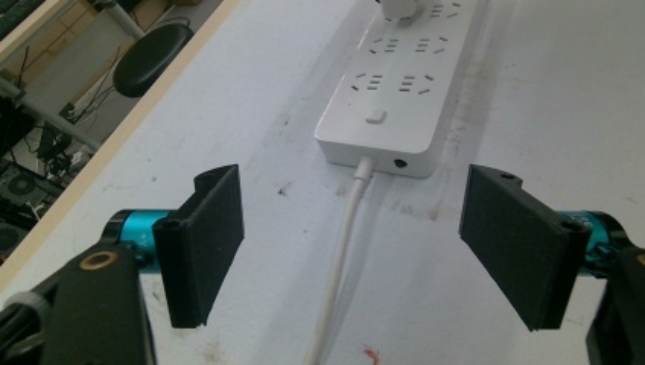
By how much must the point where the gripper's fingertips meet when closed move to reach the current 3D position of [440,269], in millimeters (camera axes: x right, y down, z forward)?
(60, 45, 83)

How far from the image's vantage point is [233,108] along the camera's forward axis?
0.352m

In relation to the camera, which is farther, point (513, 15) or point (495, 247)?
point (513, 15)

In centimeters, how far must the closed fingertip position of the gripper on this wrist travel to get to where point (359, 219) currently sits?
12.1

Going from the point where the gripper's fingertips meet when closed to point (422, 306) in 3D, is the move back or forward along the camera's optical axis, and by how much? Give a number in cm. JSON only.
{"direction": "forward", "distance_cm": 7.6}

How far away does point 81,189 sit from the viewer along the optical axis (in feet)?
1.251

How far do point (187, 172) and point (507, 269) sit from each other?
30.1 centimetres

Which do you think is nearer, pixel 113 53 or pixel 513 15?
pixel 513 15

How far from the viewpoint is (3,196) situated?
123.4cm

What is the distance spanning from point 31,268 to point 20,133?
7.759 feet

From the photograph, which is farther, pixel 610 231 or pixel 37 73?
pixel 37 73

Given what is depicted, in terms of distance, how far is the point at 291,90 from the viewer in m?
0.334

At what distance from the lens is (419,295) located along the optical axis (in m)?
0.193

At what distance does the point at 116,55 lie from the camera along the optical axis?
1726 millimetres

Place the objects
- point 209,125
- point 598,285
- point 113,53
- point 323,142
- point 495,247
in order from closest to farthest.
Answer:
point 495,247 < point 598,285 < point 323,142 < point 209,125 < point 113,53

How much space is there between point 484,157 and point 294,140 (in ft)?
0.506

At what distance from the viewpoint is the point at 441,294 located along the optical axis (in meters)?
0.189

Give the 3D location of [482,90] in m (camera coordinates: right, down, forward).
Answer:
(0.123, -0.071, 0.253)

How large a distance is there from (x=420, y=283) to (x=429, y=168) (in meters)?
0.077

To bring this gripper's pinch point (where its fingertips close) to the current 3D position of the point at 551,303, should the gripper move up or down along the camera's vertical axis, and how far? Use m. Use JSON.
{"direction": "down", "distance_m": 0.019}

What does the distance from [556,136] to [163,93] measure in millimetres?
438

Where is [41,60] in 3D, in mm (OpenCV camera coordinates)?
(-1270, -554, 1482)

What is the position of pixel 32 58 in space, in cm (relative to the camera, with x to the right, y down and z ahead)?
(-131.8, -56.4, 149.1)

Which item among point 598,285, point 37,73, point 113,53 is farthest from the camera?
point 113,53

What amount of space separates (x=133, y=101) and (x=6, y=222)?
3.205 feet

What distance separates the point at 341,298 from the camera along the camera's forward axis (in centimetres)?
20.8

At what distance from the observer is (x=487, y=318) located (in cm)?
17.5
